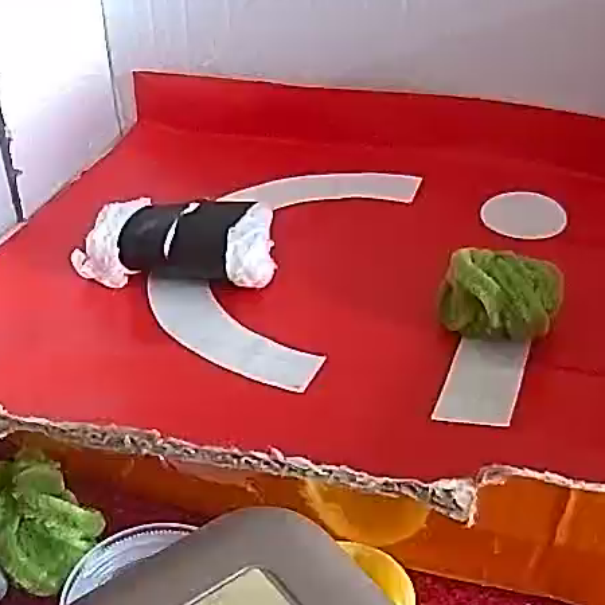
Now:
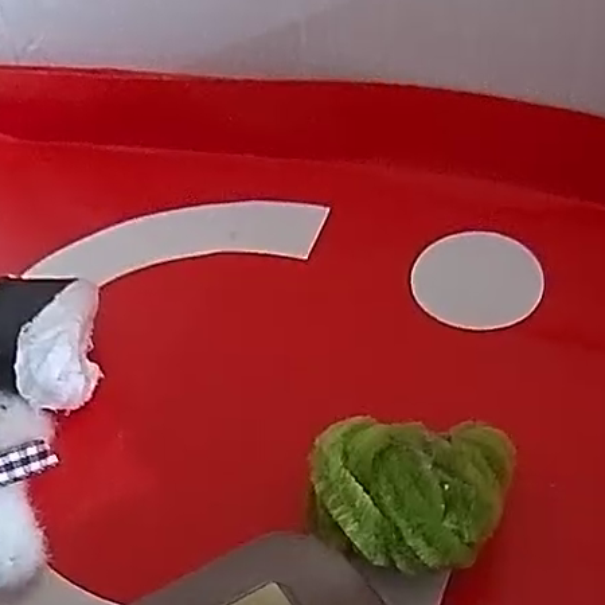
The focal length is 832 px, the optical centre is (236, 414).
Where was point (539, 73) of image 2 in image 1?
[560, 90]
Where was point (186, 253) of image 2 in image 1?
[327, 197]
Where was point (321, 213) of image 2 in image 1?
[417, 179]
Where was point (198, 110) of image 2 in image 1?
[328, 114]
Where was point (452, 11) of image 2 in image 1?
[505, 49]
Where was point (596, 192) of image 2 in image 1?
[596, 171]
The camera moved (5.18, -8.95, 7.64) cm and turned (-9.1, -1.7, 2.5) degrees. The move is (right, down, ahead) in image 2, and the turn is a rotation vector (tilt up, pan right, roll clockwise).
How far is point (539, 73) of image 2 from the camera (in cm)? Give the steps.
In image 1: (560, 90)
Lens distortion: too large to triangulate
Estimated depth: about 18.1 cm
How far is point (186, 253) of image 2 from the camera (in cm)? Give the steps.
In image 1: (327, 197)
Lens distortion: small
With the camera's turn undone = (327, 197) rotated by (9.1, 1.7, -2.5) degrees = (345, 43)
Shift in y = 43 - 253 = -210 px
Pixels from centre = 43 - 414 = -371 px
Depth = (focal length * move down - pixels from centre * move ahead) / shift = (832 * (-8.95) - (-371) * 7.64) / (-210) = (-7446.4 - (-2834.44)) / (-210) = -4611.96 / (-210) = 22.0 cm
